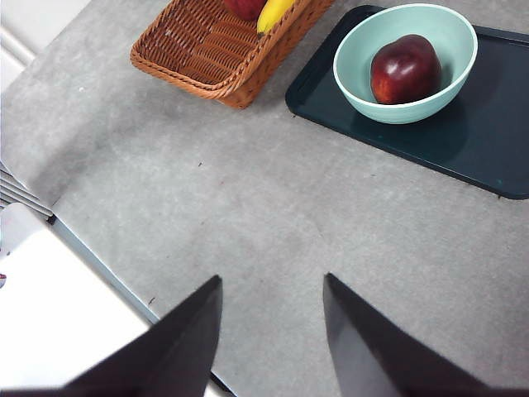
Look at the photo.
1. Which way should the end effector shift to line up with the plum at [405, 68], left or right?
Right.
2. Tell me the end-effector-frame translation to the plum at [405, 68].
Right 4.6 inches, up 2.3 inches and forward 9.4 inches.
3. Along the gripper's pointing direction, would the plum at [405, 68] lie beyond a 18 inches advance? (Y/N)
N.
